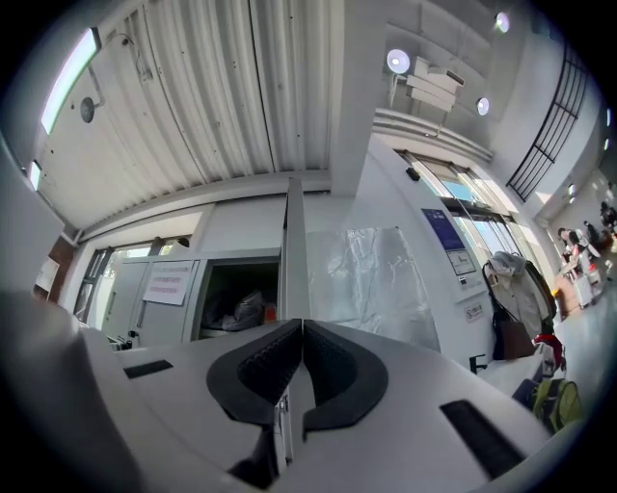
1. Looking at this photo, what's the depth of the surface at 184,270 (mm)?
402 millimeters.
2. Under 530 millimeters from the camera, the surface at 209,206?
No.
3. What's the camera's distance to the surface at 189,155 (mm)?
986 millimeters.
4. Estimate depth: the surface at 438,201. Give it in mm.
1233 millimeters.
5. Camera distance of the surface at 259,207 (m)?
1.205 meters.
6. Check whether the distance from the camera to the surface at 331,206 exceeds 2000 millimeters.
No.
